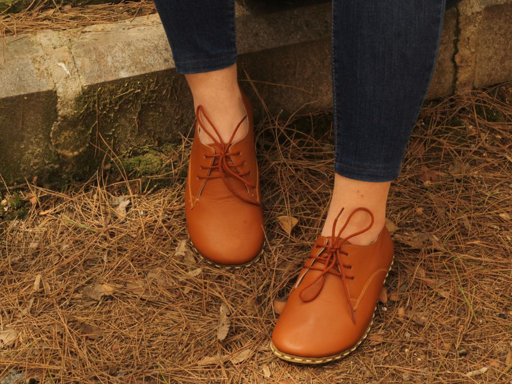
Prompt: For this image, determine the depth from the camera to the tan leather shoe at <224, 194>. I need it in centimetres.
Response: 118.0

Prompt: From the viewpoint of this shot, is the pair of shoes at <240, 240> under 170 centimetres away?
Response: yes

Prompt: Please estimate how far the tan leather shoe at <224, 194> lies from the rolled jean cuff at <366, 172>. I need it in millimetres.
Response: 234

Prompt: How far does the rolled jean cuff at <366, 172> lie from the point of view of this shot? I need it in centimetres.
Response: 103.6

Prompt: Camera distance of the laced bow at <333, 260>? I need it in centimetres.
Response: 109.9

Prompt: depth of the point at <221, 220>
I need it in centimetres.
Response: 117.0

